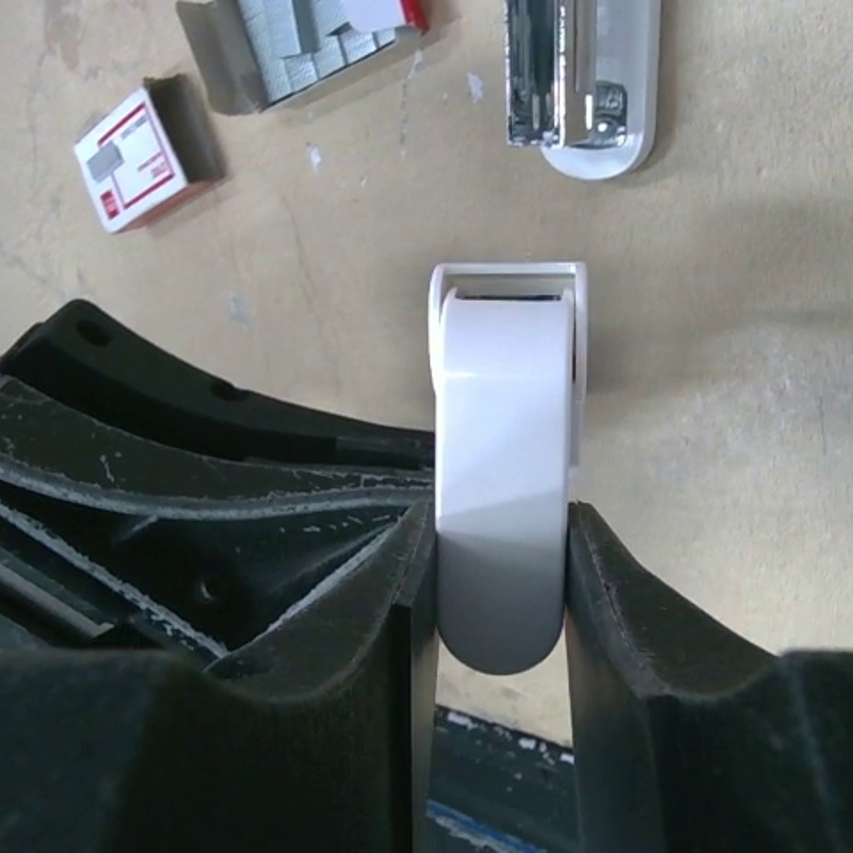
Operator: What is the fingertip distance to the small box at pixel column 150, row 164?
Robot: About 21.8 centimeters.
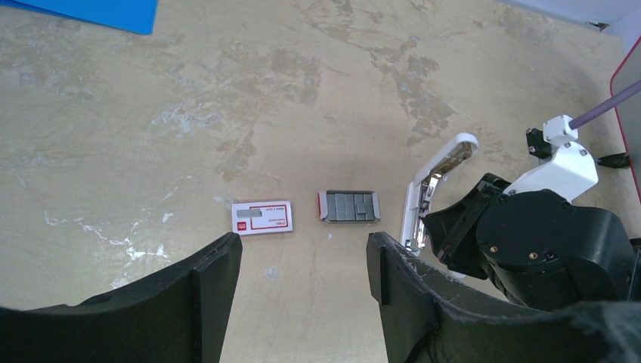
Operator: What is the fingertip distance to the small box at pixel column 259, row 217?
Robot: About 23.7 centimeters.
